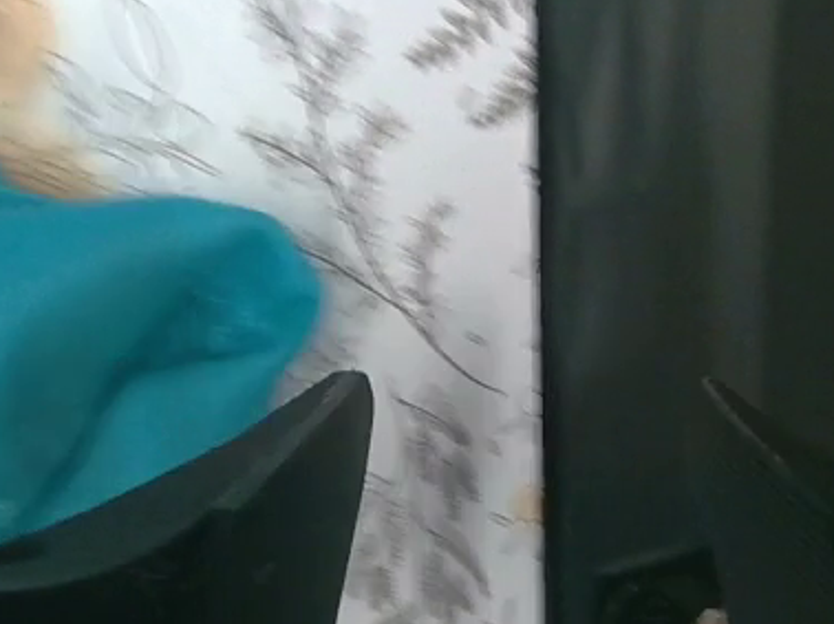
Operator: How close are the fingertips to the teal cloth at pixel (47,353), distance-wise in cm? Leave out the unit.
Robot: 8.9
